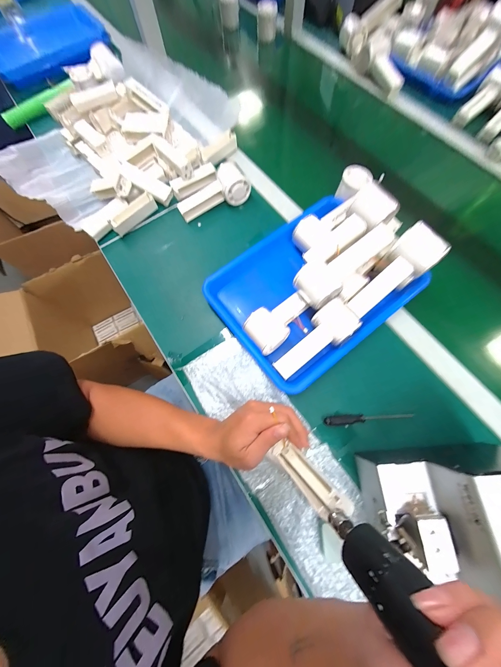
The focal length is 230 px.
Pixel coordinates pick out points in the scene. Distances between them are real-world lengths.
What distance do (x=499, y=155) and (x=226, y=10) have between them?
862 mm

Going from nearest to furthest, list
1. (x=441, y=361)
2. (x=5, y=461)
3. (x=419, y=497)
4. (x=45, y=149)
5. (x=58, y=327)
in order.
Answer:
(x=5, y=461) → (x=419, y=497) → (x=441, y=361) → (x=45, y=149) → (x=58, y=327)

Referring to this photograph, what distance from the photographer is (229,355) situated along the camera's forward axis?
0.405 meters

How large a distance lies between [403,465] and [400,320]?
0.843ft

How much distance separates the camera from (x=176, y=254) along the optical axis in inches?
19.24

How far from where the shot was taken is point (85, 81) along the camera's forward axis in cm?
58.7

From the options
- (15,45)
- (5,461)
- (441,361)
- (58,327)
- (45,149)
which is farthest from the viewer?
(58,327)

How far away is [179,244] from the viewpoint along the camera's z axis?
0.491m

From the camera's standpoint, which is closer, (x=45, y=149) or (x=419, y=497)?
(x=419, y=497)

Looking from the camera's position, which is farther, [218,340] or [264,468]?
[218,340]

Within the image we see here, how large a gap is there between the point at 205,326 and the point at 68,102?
0.671 m

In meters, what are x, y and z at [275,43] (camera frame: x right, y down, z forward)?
(0.077, -0.877, 0.705)

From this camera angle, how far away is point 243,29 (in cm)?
77.4

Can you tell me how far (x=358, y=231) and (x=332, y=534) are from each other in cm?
43.2

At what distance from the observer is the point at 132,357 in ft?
2.906

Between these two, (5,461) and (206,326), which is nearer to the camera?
(5,461)

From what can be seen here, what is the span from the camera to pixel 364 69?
62.7 centimetres

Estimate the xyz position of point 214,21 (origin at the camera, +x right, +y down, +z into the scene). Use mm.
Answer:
(-114, -993, 741)

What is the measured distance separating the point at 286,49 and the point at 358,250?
0.826 m

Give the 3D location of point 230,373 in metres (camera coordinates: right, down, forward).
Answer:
(-0.033, 0.068, 0.392)

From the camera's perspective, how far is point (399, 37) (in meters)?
0.587

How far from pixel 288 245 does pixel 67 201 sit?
1.555 feet

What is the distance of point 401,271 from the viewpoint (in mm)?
348
